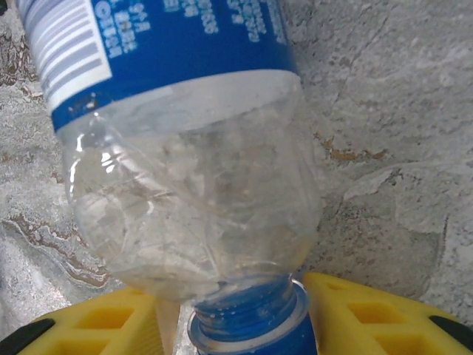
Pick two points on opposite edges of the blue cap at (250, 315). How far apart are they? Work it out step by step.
True size ≈ 3.1 cm
Opposite edges: (194, 315), (308, 315)
Apparent size = 308 - 194 = 114 px
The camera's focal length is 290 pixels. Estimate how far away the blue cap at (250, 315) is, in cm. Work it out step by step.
Depth = focal length × true size / apparent size = 290 × 3.1 / 114 = 7.9 cm
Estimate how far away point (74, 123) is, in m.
0.064
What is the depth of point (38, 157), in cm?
15.2
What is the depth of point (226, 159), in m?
0.063
